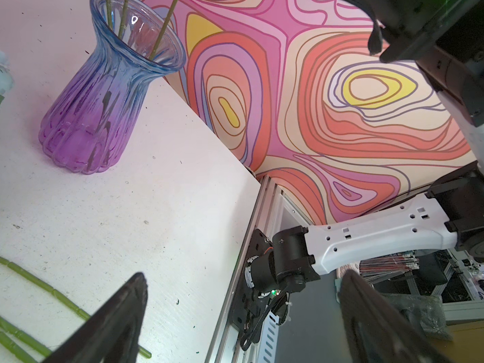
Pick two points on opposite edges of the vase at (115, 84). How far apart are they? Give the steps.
Physical size ~ 22.5 cm
Opposite edges: (81, 172), (147, 5)
Size in pixels = sqrt((147 - 81)**2 + (172 - 5)**2) = 180 px
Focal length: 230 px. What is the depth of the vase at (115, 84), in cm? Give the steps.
Distance from the camera = focal length * physical size / size in pixels = 230 * 22.5 / 180 = 28.8 cm
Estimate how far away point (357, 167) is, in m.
0.625
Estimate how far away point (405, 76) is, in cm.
49.9
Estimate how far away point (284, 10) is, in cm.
50.8
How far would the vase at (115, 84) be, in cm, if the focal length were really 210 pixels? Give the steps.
Distance from the camera = focal length * physical size / size in pixels = 210 * 22.5 / 180 = 26.2 cm
